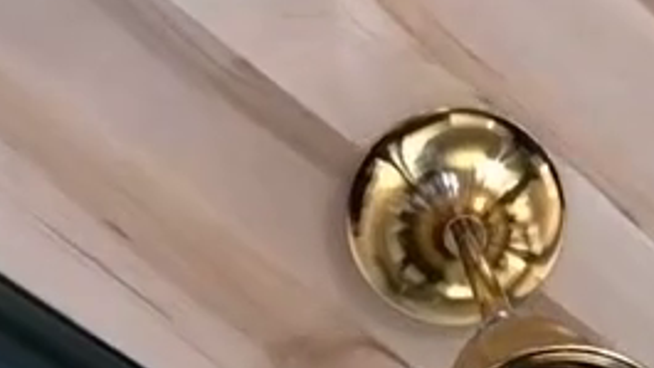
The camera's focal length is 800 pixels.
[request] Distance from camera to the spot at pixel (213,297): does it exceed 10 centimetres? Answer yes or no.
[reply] Yes.
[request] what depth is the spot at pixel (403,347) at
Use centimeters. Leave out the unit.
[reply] 25.4
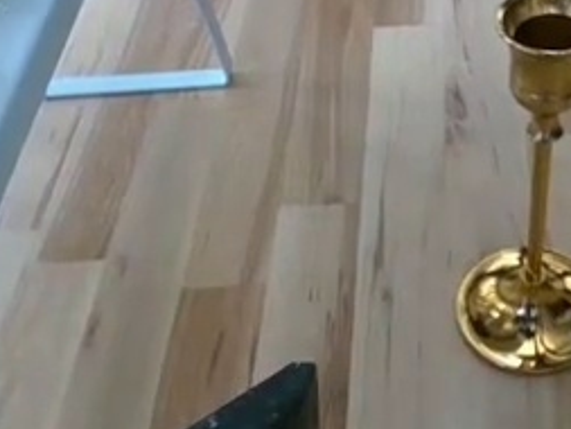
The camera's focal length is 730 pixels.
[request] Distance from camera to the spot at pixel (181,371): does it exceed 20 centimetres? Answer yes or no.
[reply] Yes.
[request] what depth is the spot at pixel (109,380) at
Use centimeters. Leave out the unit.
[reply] 35.2
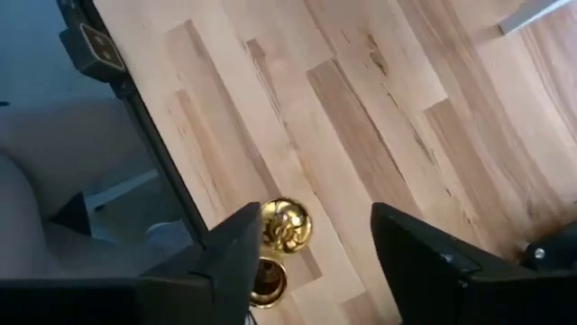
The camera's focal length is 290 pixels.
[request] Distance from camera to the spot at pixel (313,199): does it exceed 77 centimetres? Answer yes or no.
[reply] No.
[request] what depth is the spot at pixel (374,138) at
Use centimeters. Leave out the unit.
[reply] 33.4
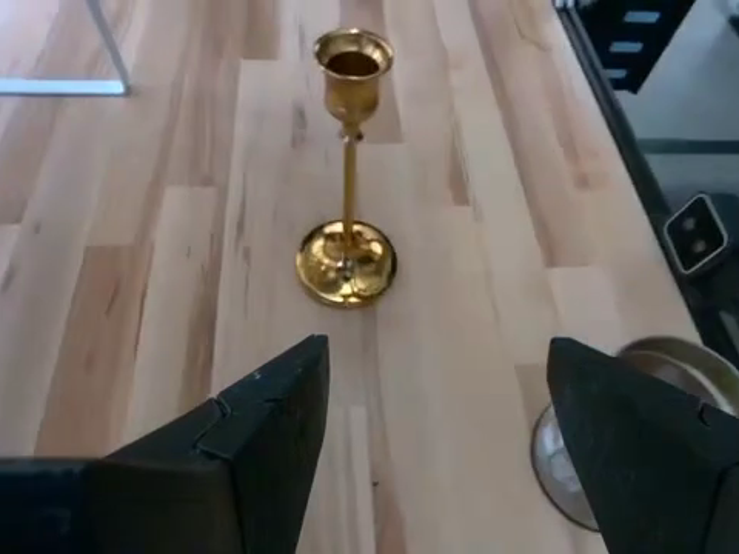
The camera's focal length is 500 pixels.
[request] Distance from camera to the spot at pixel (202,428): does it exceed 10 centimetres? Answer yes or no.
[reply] No.
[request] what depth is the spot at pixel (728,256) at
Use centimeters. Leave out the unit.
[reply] 30.4
